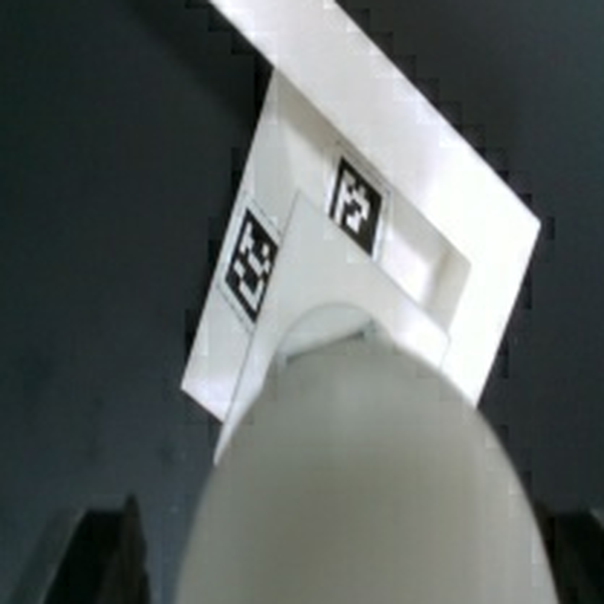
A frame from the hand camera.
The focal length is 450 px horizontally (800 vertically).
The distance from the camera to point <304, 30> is 0.159 meters.
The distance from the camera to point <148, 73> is 0.188 meters.
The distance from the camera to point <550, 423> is 0.225 meters.
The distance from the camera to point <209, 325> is 0.194 meters.
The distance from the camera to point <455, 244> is 0.177 meters.
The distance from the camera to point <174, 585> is 0.223 meters.
